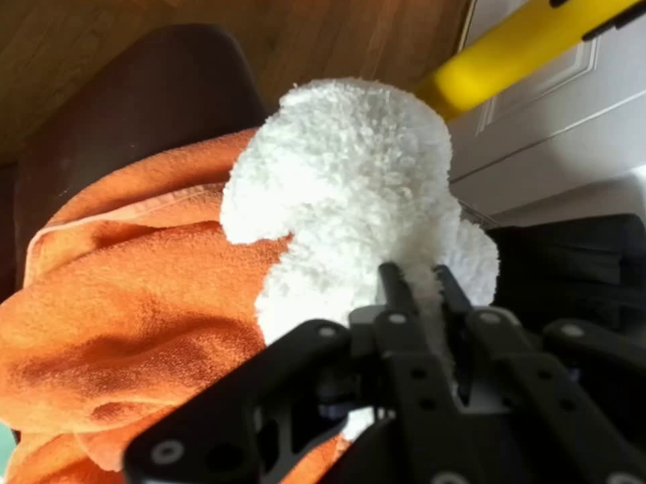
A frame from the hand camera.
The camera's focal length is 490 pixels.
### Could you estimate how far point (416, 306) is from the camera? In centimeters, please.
About 15.0 cm from the camera.

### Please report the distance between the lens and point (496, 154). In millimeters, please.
The camera is 1214 mm from point (496, 154).

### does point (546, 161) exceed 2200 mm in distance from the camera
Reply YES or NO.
NO

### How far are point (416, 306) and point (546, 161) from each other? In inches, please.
My estimate is 39.2 in.

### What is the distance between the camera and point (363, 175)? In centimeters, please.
The camera is 18.4 cm from point (363, 175).

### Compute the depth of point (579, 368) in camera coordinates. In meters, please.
It's roughly 0.114 m from the lens.

